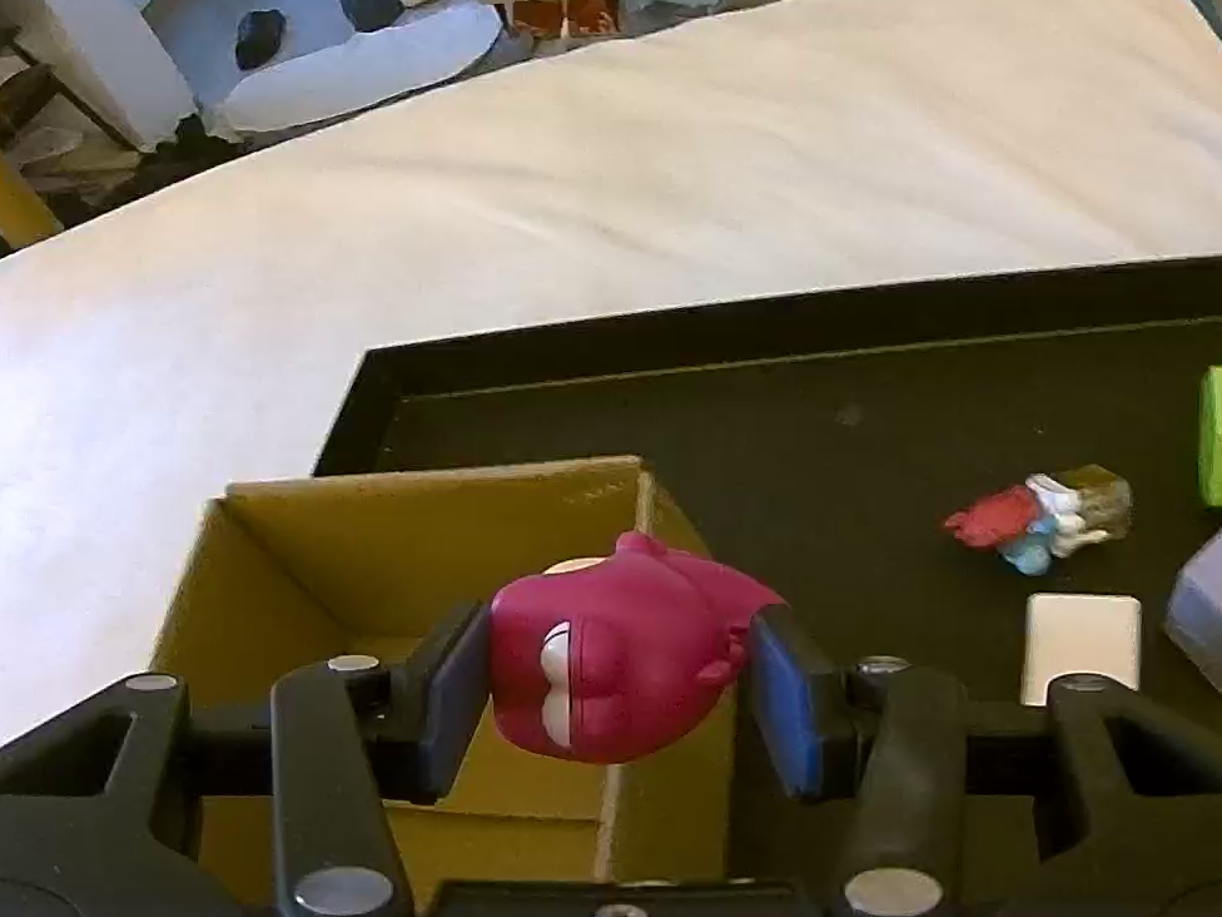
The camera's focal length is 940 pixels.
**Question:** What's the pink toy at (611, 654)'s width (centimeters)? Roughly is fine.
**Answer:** approx. 3 centimeters

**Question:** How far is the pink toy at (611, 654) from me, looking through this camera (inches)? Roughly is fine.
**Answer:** approx. 5 inches

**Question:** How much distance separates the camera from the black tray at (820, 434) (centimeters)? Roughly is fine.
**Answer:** approx. 34 centimeters

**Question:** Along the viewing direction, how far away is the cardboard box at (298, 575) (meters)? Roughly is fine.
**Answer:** approx. 0.31 meters

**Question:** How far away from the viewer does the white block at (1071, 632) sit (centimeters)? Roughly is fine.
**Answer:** approx. 25 centimeters

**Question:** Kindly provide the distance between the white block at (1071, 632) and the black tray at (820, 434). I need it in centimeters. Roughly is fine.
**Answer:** approx. 12 centimeters

